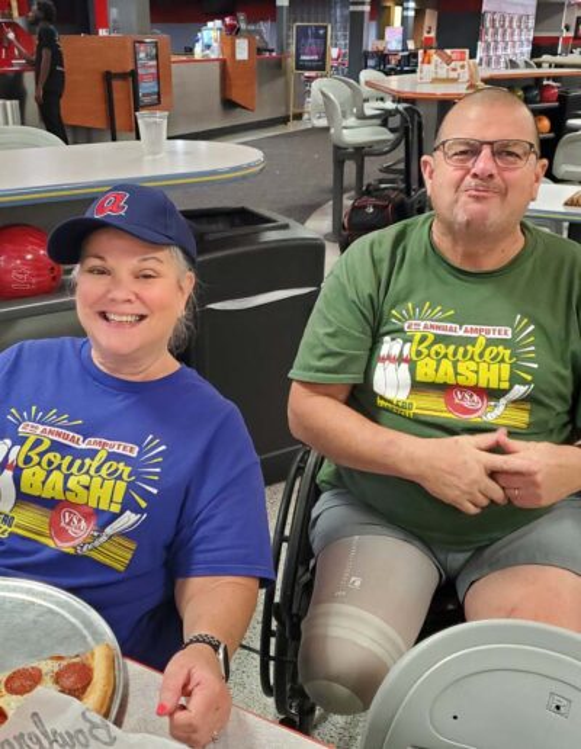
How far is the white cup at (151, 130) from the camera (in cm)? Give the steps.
Edge pixels: (151, 111), (151, 155)
Physical size: about 15.5 cm
Size in pixels = 155 - 111 = 44 px
Focal length: about 730 px
Distance = focal length * physical size / size in pixels = 730 * 15.5 / 44 = 257.2 cm
